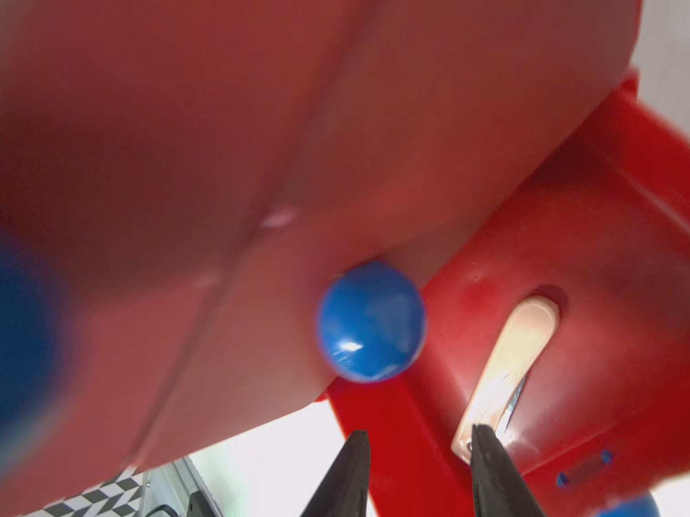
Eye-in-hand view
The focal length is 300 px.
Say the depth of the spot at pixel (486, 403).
Approx. 155 millimeters
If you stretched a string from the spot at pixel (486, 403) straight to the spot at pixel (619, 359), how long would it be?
Approx. 66 millimeters
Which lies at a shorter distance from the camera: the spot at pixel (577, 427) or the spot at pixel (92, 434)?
The spot at pixel (92, 434)
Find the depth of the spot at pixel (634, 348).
Approx. 119 millimeters
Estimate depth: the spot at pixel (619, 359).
Approx. 122 millimeters
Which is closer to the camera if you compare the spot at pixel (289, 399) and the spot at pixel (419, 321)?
The spot at pixel (419, 321)
